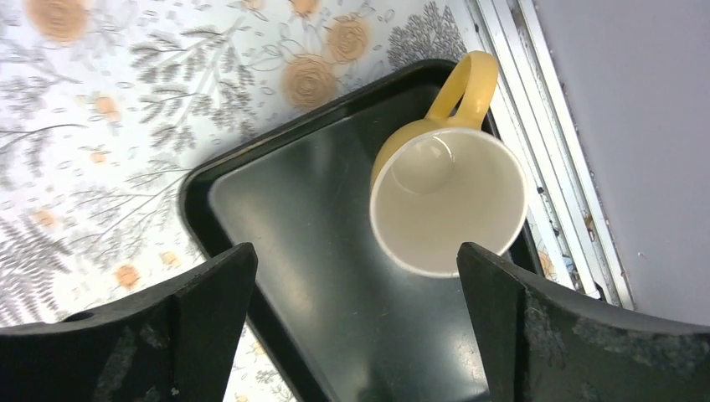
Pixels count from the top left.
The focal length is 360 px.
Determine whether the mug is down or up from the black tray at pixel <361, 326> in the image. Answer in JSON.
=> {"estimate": "up"}
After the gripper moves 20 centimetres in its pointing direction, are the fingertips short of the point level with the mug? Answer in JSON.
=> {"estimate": false}
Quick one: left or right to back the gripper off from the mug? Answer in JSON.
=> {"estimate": "left"}
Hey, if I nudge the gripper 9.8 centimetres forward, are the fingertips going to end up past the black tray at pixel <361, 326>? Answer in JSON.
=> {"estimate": true}
